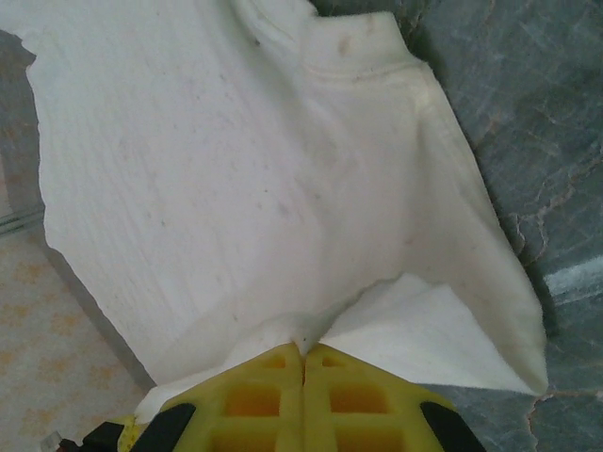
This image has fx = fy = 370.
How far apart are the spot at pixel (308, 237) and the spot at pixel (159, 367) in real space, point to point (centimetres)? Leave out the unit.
46.8
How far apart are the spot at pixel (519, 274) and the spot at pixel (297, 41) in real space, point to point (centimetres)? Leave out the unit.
15.5
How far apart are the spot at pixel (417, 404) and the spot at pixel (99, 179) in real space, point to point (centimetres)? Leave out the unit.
44.7
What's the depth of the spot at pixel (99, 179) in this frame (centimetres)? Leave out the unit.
42.0
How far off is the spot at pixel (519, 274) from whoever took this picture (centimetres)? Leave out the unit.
16.2
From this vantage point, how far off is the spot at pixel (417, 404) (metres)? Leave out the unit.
0.063
